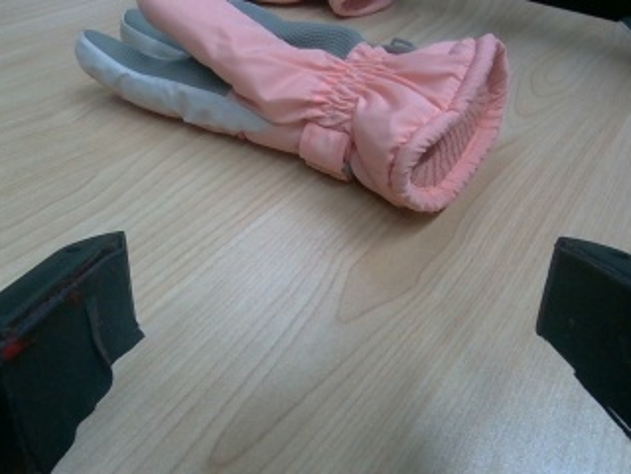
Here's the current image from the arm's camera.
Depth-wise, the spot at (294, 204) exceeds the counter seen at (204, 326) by 4.4 cm.
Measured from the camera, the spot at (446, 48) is 18.1 cm away.
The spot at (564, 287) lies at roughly 8.7 cm from the camera.
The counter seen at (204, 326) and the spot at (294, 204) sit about 6.8 cm from each other.
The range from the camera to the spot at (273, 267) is 16.0 cm.
